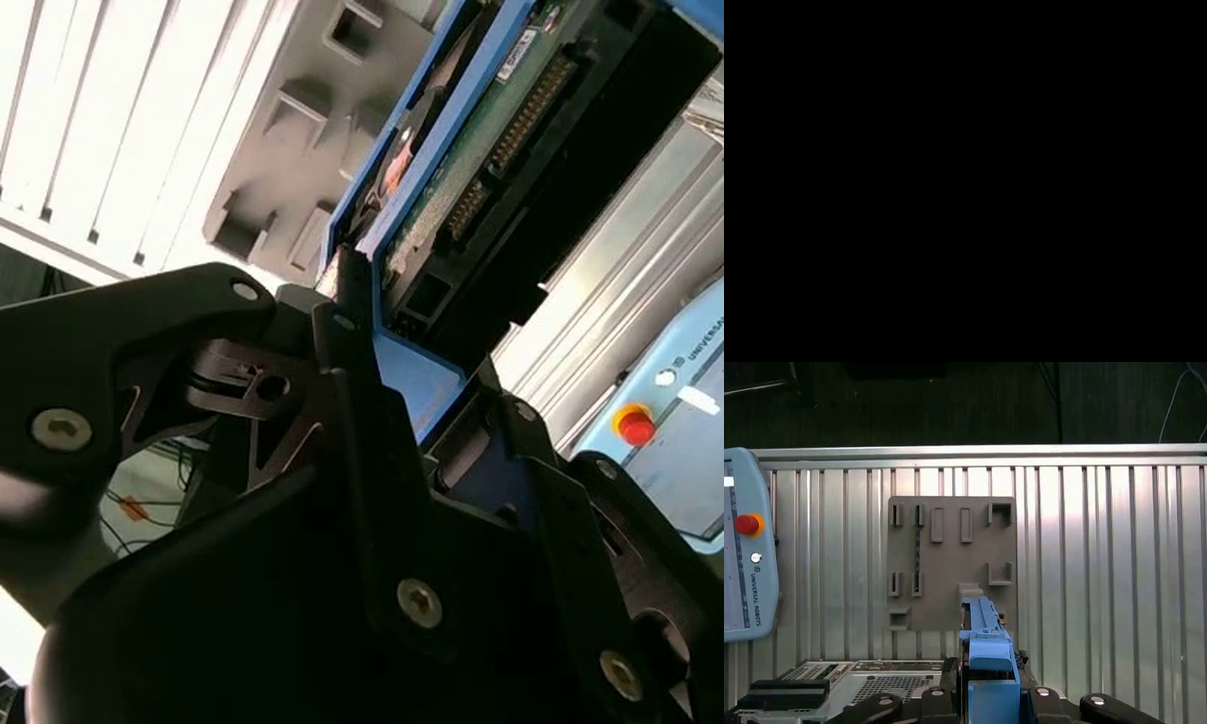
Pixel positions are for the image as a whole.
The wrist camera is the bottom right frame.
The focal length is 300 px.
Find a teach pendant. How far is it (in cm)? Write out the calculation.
Location: (747, 550)
Edges: (751, 452), (751, 639)
Span in the image = 639 − 452 = 187 px
True span ≈ 28.5 cm
Depth = focal length × true span ÷ span in the image = 300 × 28.5 ÷ 187 = 45.7 cm
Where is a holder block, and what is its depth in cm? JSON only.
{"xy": [951, 567], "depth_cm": 48.0}
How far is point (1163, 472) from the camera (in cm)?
49.6
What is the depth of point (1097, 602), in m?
0.492
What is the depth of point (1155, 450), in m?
0.497
